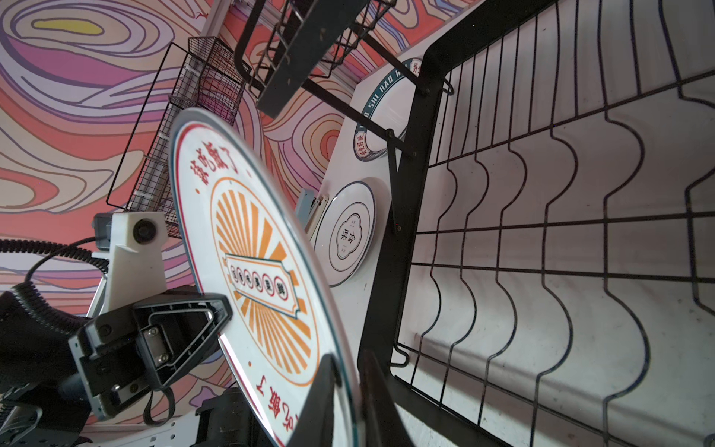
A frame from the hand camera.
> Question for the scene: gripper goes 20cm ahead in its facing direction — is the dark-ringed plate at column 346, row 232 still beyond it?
yes
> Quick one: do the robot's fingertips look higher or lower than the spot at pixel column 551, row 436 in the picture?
higher
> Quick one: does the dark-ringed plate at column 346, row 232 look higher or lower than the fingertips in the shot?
higher
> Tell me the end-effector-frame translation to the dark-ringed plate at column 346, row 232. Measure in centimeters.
1.3 right, 16.1 down, 39.2 forward
